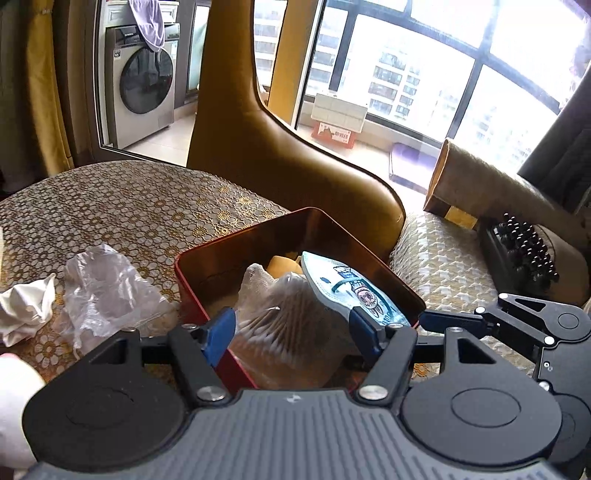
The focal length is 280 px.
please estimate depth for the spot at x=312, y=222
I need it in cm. 32.6 centimeters
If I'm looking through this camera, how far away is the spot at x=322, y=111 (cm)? 192.7 centimeters
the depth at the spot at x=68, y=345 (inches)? 7.7 inches
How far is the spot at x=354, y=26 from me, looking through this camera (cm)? 164.7 centimeters
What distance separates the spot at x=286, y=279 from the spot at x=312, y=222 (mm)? 121 millimeters
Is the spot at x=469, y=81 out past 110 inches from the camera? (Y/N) N
